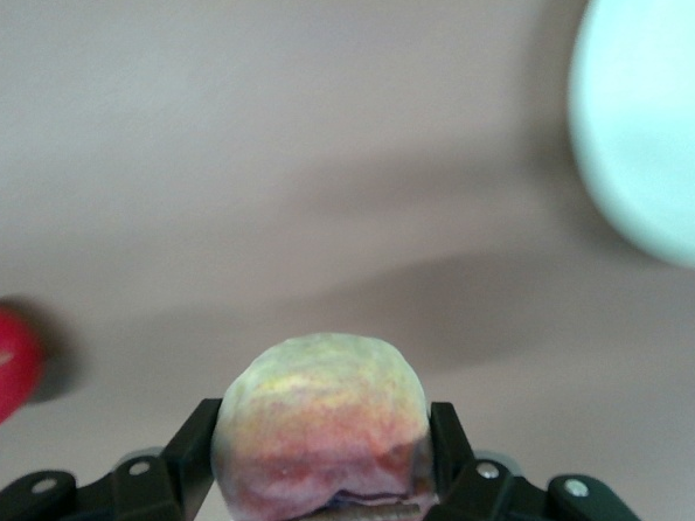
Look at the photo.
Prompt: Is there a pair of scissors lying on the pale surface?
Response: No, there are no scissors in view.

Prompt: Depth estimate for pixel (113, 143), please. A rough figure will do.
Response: Roughly 27 cm.

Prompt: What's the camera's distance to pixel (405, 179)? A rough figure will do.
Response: About 27 cm from the camera.

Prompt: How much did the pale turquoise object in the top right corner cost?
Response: Can't tell from the photo

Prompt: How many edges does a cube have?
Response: Twelve

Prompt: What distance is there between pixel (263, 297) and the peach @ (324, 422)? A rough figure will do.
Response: Around 19 cm.

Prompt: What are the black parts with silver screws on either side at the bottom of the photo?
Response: The gripper's fingers

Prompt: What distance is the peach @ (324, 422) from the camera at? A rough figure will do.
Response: Roughly 12 cm.

